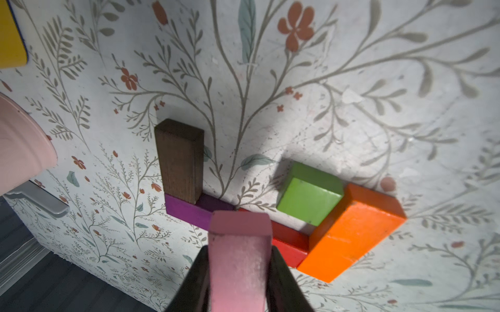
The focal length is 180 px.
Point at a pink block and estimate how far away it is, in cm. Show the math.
Pixel: (240, 233)
Opposite edges: (209, 261), (269, 261)
Size in the image = 269 - 209 = 60 px
True size ≈ 2.7 cm
Distance from the camera = focal length * true size / size in the image = 180 * 2.7 / 60 = 8.1 cm
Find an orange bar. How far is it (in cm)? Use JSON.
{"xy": [367, 216], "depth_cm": 10.0}
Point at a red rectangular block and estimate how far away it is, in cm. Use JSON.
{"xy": [290, 241], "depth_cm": 13.8}
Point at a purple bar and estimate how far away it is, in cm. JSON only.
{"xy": [193, 213], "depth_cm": 15.3}
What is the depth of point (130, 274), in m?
0.39
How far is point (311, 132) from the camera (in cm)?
9.9
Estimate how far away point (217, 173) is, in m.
0.14
